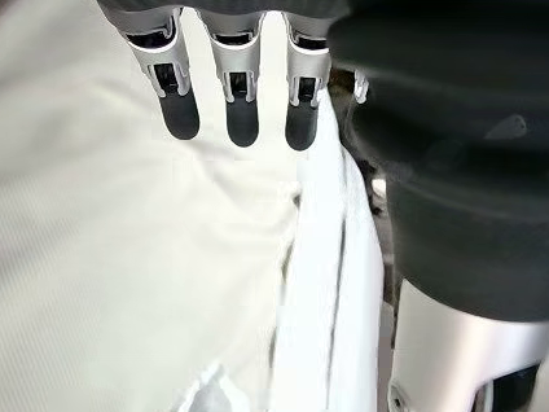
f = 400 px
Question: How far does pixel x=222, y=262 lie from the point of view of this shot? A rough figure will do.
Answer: 44 centimeters

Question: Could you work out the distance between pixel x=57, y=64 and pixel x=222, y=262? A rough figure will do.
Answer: 24 centimeters

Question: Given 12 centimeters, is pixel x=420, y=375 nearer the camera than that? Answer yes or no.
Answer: Yes

